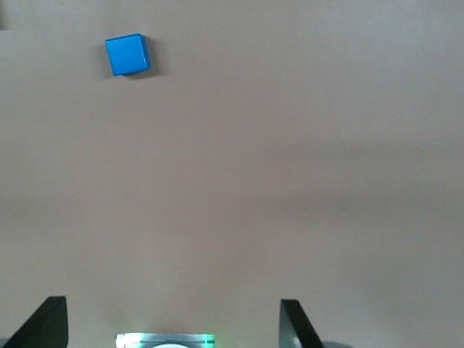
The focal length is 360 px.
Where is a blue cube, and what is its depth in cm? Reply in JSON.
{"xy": [127, 51], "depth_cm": 50.4}
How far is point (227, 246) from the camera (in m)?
0.655
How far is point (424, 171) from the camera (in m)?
0.615
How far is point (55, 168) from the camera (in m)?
0.605
